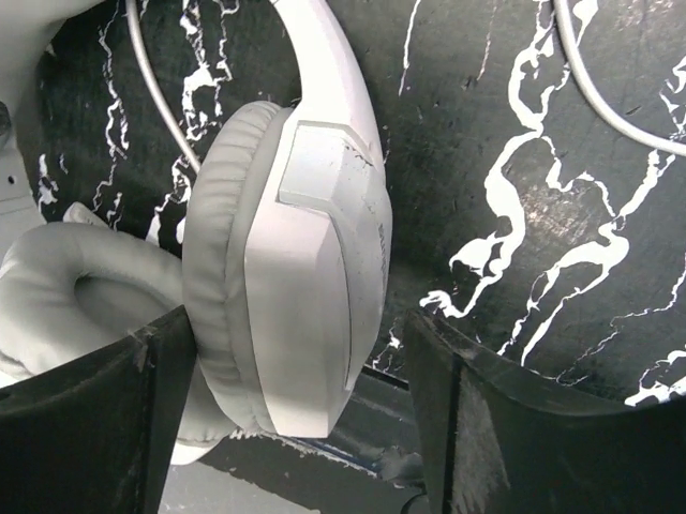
Is the spot at <32, 224> nearer to the camera than the spot at <304, 130>, or the other way round? Use a full sentence.
Depth-wise, of the spot at <304, 130> and the spot at <32, 224>, the nearer is the spot at <304, 130>.
Compare the depth of the spot at <296, 29> and the spot at <442, 202>. Which is farther? Use a full sentence.
Between the spot at <442, 202> and the spot at <296, 29>, the one that lies farther from the camera is the spot at <442, 202>.
What's the distance from my viewpoint to the spot at <385, 105>? Use a full sentence.
From the lens, the spot at <385, 105> is about 18.7 centimetres away.
Compute the depth of the spot at <167, 391> in camera coordinates. Use a full sentence.
The camera's distance to the spot at <167, 391> comes out to 11.4 centimetres.
What is the depth value of the spot at <674, 80>? Use a full sentence.
Relative to the camera, the spot at <674, 80> sits at a depth of 16.6 centimetres.
